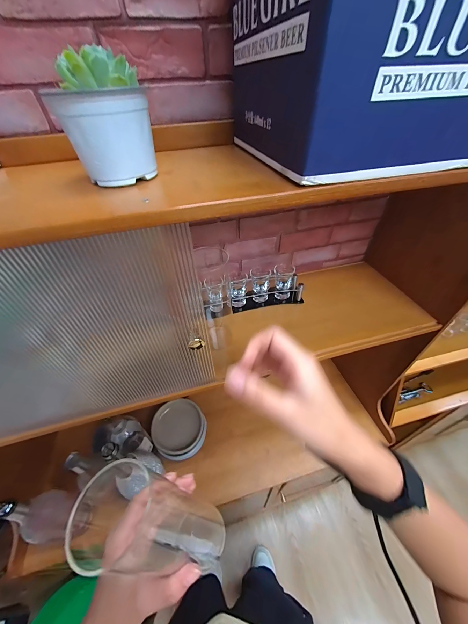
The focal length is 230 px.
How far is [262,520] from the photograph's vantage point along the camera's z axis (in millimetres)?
1052

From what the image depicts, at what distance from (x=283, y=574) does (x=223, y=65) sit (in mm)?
1539

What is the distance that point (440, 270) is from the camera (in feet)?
1.46

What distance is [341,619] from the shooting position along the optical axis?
2.885 feet

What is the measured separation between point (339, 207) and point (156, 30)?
0.41 meters

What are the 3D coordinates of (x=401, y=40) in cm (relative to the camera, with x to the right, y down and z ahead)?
(10.9, -17.7, 15.2)

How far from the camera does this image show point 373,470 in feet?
0.62

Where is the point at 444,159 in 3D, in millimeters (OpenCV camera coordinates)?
(198, -143, 219)

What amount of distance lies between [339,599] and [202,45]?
5.421 feet

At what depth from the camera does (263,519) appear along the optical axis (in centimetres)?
105.2

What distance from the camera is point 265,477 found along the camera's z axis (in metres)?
0.62

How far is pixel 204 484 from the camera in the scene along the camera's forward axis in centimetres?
60.4

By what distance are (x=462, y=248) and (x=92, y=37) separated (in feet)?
2.02

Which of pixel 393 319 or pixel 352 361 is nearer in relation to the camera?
pixel 393 319

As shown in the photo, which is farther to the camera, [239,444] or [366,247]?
[239,444]

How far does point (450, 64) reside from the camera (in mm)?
167

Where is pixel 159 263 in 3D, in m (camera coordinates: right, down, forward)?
(-0.179, -0.115, 0.559)

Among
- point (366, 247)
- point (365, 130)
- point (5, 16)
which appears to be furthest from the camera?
point (366, 247)

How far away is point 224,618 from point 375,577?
0.99 meters

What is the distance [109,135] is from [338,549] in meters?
1.51

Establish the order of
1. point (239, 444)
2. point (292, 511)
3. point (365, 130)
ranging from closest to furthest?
point (365, 130) → point (239, 444) → point (292, 511)

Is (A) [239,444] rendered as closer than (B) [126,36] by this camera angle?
No

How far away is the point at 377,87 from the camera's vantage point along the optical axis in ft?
0.55
